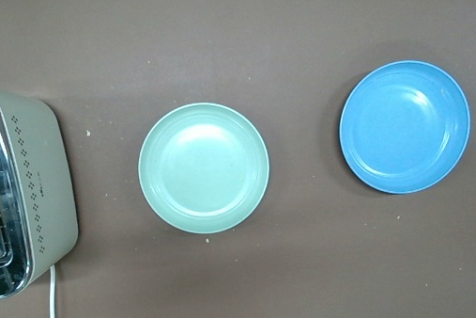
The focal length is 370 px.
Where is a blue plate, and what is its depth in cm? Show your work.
Pixel: (405, 121)
Opposite edges: (405, 61), (405, 193)
Size in the image = 193 - 61 = 132 px
Actual size: about 19.8 cm
Depth = focal length * actual size / size in the image = 370 * 19.8 / 132 = 55.5 cm
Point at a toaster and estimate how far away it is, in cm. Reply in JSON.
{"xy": [15, 131], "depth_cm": 41.8}
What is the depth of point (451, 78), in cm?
53.9
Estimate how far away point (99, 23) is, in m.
0.546
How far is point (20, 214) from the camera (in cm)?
40.8
